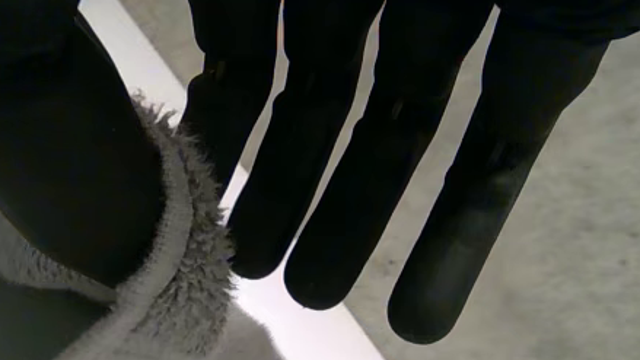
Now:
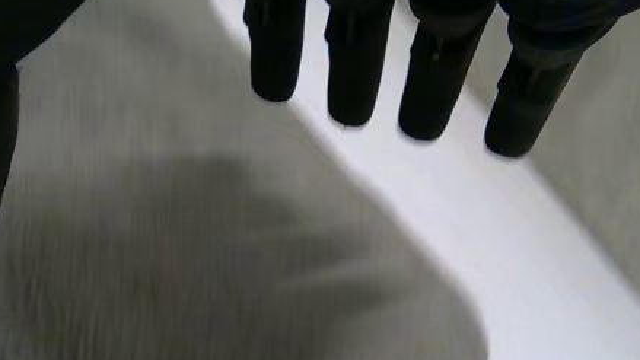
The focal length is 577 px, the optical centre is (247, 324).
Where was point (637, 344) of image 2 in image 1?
[341, 359]
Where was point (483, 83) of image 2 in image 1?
hidden
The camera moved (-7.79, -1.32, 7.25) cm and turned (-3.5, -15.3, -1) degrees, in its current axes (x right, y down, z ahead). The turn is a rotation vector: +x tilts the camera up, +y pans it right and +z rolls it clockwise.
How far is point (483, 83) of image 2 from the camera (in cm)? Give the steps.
Same point in image 1: hidden, so can't triangulate
Estimated depth ≈ 65.0 cm
